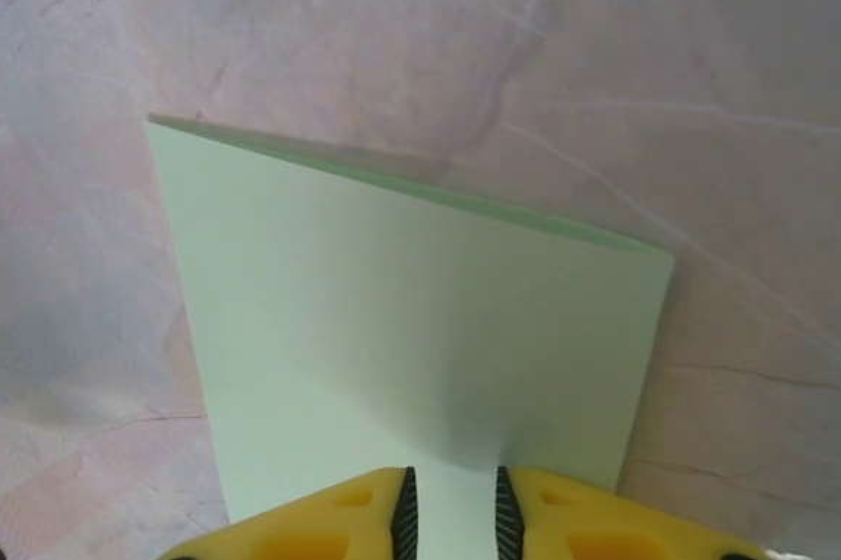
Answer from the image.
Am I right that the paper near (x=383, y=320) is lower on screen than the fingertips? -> no
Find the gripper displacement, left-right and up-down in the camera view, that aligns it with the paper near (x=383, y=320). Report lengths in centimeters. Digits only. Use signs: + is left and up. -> (1.2, 2.4)
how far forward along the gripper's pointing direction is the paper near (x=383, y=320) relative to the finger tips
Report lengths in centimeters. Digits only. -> 1.4
